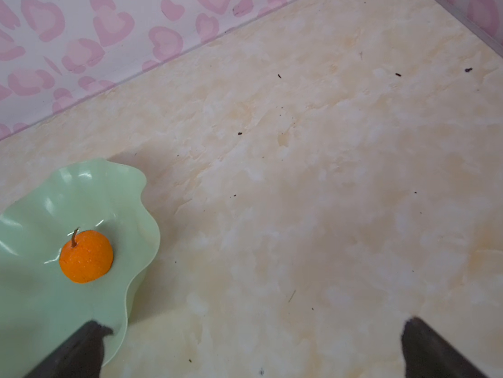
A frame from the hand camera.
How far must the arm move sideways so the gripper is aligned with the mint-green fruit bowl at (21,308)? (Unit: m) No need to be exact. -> 0.24 m to the left
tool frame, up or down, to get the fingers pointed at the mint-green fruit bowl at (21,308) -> down
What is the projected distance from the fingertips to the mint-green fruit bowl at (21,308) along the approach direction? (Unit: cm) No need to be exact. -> 17 cm
